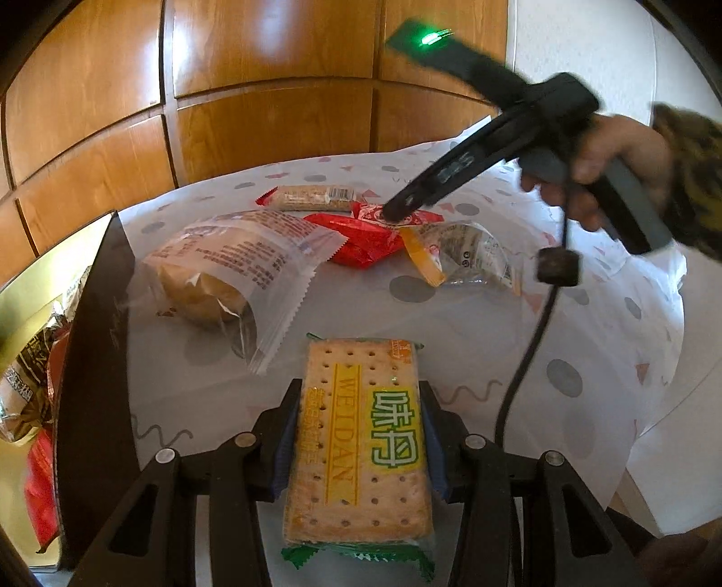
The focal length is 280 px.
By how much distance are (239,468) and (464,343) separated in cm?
12.7

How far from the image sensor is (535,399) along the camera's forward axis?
0.119 m

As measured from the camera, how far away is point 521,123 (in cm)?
9.4

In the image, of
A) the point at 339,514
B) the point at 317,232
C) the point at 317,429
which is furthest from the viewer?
the point at 317,232

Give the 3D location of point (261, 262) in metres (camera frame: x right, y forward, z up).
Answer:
(-0.046, 0.125, 0.025)

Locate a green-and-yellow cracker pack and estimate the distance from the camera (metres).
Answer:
(361, 434), 0.090 metres

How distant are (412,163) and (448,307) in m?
0.390

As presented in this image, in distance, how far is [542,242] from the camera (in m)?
0.260

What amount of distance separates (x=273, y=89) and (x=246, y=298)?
0.444 m

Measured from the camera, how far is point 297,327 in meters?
0.151

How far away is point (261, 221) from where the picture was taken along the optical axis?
0.146m

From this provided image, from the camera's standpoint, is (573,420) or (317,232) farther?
(317,232)

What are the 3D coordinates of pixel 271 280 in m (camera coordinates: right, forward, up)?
(-0.041, 0.125, 0.016)

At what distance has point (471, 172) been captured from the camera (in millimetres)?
121

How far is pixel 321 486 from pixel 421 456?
0.113ft

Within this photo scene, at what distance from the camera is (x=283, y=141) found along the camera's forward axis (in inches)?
16.21

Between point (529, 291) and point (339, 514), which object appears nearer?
point (339, 514)

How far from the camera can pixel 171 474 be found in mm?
53
